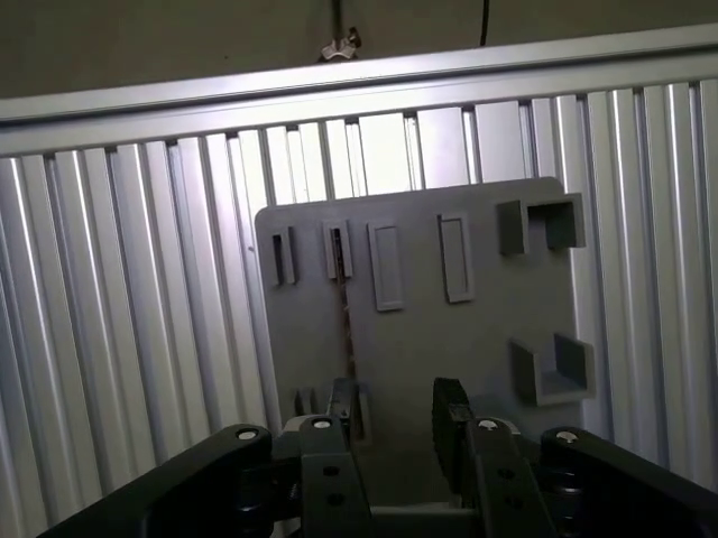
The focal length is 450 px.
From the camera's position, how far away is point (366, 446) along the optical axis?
304 mm

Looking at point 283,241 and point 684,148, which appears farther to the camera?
point 684,148

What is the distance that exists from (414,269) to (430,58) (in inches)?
5.51

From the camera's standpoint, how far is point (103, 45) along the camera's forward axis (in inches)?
40.40

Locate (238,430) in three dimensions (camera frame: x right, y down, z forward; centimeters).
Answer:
(-3.0, 3.9, 10.8)

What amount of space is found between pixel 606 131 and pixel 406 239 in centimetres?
15.8

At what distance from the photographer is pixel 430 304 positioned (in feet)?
0.972

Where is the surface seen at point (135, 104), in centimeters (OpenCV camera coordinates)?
(-14.6, -11.0, 28.5)

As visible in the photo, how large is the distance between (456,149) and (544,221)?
3.01 inches

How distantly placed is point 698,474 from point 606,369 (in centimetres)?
10.8

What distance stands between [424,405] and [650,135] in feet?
0.797

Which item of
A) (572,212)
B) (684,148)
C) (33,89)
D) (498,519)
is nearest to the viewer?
(498,519)

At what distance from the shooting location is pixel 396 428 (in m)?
0.303

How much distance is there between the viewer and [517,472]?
87mm

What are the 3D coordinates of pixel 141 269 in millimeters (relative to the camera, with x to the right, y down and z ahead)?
(-145, -3, 294)

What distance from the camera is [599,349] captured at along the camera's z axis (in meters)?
0.313

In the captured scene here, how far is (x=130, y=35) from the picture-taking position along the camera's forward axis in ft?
3.369

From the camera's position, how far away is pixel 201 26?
3.380ft

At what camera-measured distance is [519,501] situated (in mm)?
78

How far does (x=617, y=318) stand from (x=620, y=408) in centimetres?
6.6

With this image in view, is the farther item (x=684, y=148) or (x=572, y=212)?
(x=684, y=148)

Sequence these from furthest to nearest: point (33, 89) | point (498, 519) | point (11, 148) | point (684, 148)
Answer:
point (33, 89) → point (684, 148) → point (11, 148) → point (498, 519)
